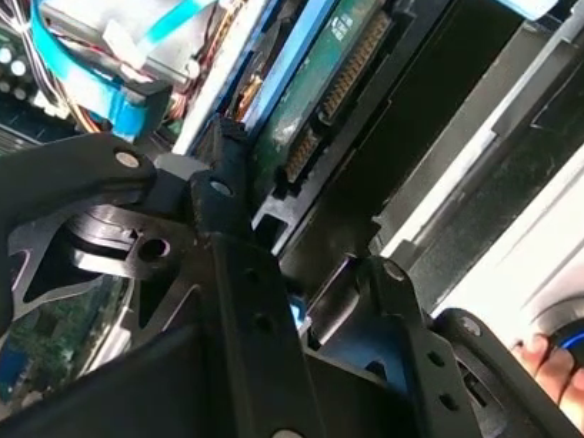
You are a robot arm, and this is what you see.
Of point (296, 47) and point (383, 103), the shallower in depth is point (383, 103).
Of point (79, 311) and point (373, 411), the one nearer the lens is point (373, 411).
distance from point (19, 107) to point (296, 47) is roughly 22.0 centimetres
In camera coordinates, point (19, 107) has a depth of 30.4 centimetres.
The estimated distance from point (79, 311) to point (383, 103) is 33.0 centimetres.
The z-distance from the camera to point (553, 254) is 41.4 centimetres.
